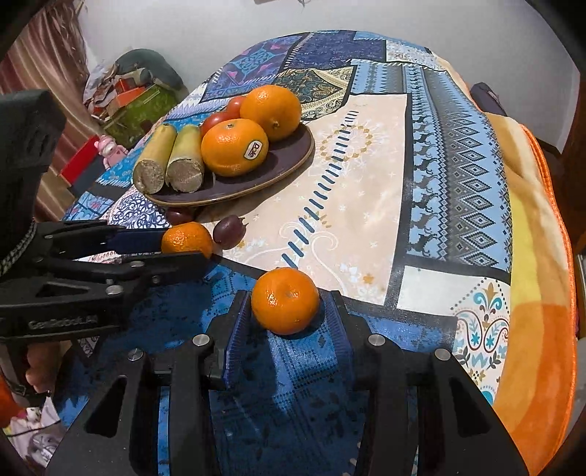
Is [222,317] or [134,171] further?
[134,171]

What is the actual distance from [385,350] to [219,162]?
181 millimetres

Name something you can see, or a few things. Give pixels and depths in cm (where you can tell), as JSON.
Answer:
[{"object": "dark plate", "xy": [293, 161], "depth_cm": 19.3}, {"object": "orange blanket", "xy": [538, 293]}, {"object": "patterned cloth", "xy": [366, 190], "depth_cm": 15.6}]

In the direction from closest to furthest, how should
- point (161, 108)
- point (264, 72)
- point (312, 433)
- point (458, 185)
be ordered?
point (312, 433) → point (458, 185) → point (264, 72) → point (161, 108)

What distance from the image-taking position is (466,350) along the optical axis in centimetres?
8.1

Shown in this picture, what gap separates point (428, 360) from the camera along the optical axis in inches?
2.49

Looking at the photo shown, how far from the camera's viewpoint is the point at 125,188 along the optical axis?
0.267 m

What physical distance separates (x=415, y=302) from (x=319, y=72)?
16.16 inches

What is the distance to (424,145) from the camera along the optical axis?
145 millimetres

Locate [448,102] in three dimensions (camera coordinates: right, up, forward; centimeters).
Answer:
(18.7, 16.3, 17.2)

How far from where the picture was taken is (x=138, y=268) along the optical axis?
0.304ft

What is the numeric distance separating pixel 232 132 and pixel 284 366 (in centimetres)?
18.1

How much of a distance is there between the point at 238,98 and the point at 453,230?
0.889ft

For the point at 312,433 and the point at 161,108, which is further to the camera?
the point at 161,108

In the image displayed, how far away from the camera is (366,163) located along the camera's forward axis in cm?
17.0

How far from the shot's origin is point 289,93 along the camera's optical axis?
0.201 meters

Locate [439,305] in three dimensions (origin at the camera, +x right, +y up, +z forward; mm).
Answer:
(85, -34, 102)

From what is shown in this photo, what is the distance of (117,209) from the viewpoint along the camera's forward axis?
0.225m
